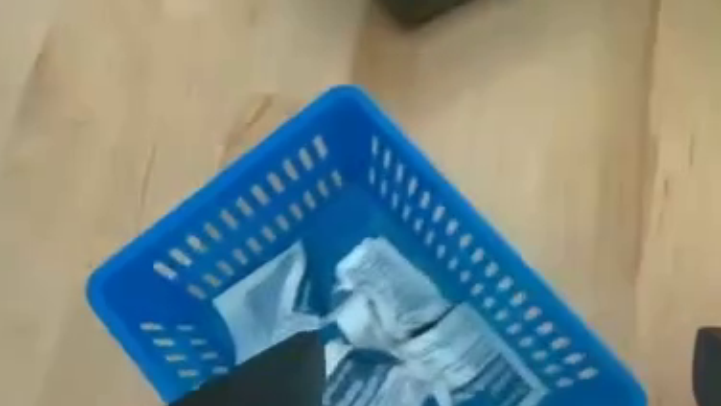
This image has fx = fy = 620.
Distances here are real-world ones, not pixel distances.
Operator: How far is it from the point at column 8, row 192 over to the point at column 374, row 225? Roughly is fine.
Robot: about 6 inches
Operator: Now find how far the point at column 10, row 35 is from the point at column 386, row 389. Roughly is fine.
Robot: about 9 inches
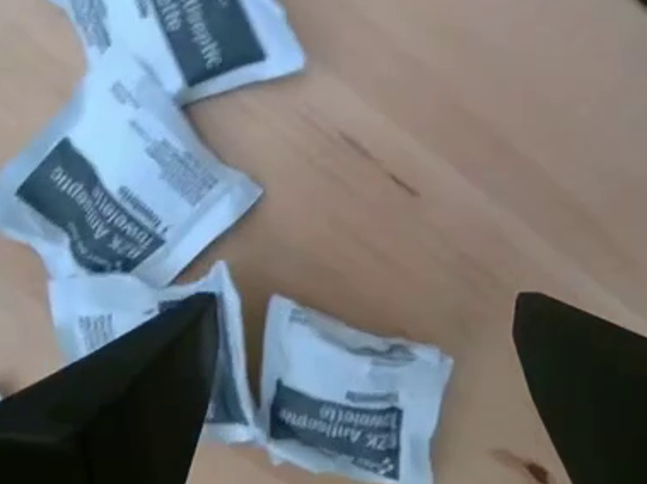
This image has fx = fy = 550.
Operator: How far is it from the point at column 311, row 362 over to the point at column 91, row 293? Roughly is fine.
Robot: about 2 inches
Operator: Now find how far the point at column 601, row 445 is from the point at column 326, row 109. Roughly is fine.
Robot: about 4 inches
